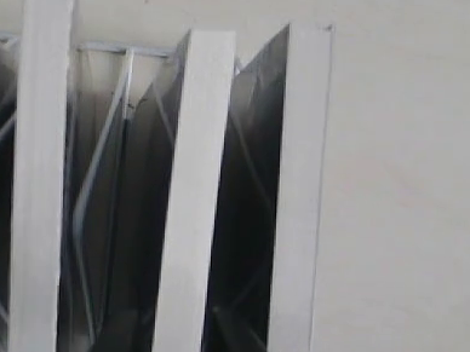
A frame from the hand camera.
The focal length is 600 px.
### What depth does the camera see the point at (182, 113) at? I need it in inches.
5.7 inches.

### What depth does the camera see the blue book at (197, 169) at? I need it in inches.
5.7 inches.

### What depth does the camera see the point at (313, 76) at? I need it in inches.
5.9 inches.

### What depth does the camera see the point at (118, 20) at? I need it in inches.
13.9 inches.

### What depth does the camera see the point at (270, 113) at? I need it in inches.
6.3 inches.

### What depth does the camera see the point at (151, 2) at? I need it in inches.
14.1 inches.

